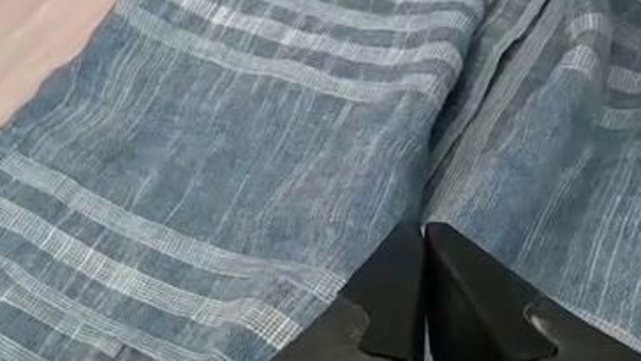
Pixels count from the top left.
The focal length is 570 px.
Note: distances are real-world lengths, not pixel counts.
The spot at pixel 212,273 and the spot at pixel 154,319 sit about 22 mm from each other.
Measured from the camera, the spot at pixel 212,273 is 185 mm away.
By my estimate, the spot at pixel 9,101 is 251 mm from the camera.
